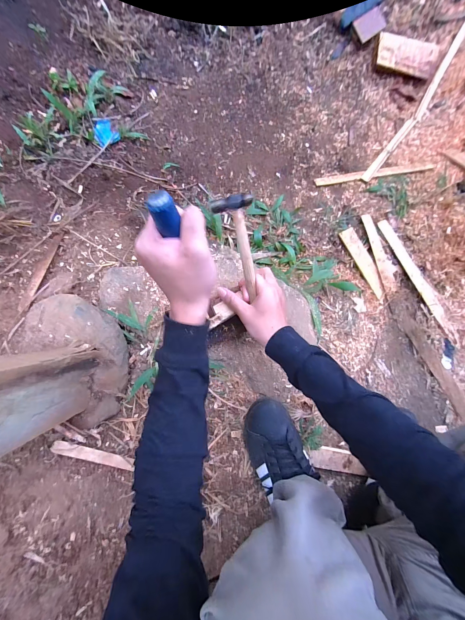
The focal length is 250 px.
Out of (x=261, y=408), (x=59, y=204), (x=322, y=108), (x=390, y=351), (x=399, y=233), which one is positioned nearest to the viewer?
(x=261, y=408)

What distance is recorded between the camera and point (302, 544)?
0.628ft

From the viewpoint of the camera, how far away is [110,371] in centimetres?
43.8

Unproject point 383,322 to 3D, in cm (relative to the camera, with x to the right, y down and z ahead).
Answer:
(41.4, 3.4, 70.0)

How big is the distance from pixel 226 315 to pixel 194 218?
0.670 ft

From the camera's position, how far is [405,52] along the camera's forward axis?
0.903 meters

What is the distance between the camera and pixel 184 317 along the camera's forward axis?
27.3 cm

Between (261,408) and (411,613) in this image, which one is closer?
(411,613)

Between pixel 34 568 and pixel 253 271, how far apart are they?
58.3cm

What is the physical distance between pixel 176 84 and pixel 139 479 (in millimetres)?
1090

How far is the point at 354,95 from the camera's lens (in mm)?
909

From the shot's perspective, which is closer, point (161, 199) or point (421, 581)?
point (161, 199)

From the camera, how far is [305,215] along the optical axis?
2.461ft

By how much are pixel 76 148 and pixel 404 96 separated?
3.690 ft

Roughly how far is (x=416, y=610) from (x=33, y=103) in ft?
4.169

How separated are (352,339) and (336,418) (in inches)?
15.19

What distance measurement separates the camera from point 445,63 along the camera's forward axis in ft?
3.097

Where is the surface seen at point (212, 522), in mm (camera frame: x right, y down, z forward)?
(-37, 405, 484)

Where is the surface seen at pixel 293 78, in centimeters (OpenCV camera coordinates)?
(21.6, -82.6, 90.7)

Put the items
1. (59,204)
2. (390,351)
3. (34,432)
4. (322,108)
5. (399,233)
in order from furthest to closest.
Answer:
(322,108) → (399,233) → (390,351) → (59,204) → (34,432)

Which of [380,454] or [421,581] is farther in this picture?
[421,581]

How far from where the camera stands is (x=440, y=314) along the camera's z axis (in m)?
0.706

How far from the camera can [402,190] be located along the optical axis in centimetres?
80.2
